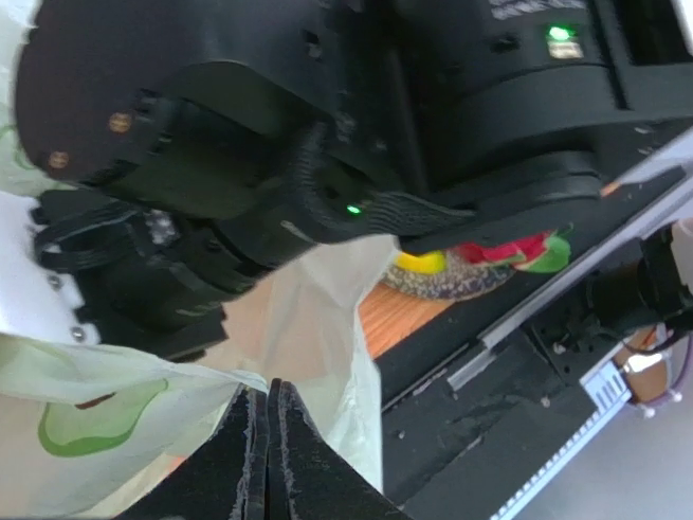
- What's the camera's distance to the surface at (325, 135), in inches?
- 6.8 in from the camera.
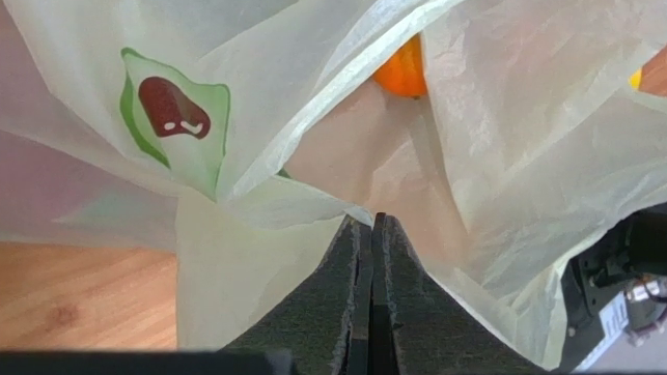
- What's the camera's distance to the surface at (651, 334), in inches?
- 28.0 in from the camera.
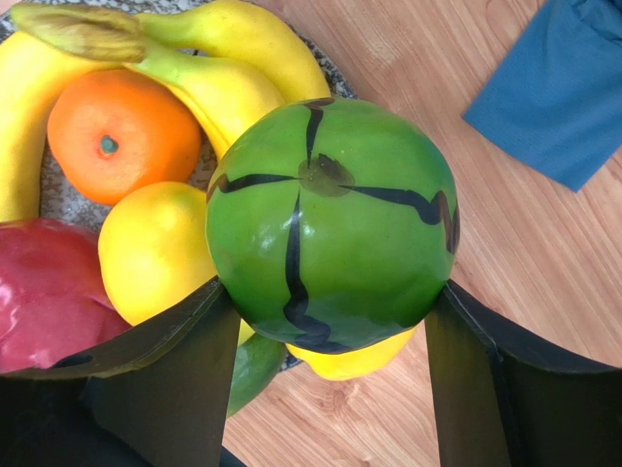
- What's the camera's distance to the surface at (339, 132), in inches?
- 4.2 in from the camera.
